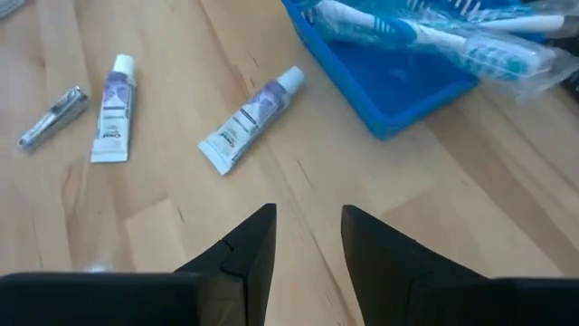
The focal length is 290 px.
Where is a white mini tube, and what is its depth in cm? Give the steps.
Position in the image: (223, 146)
Endpoints: (210, 160), (303, 78)
Apparent size = √((303 - 210)² + (160 - 78)²) = 124 px
Physical size ≈ 9.9 cm
Depth = focal length · physical size / apparent size = 290 · 9.9 / 124 = 23.2 cm
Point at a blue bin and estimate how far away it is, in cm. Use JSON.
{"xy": [394, 84], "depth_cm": 23.0}
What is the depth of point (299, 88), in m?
0.25
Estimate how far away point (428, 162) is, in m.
0.21
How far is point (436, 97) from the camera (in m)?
0.17
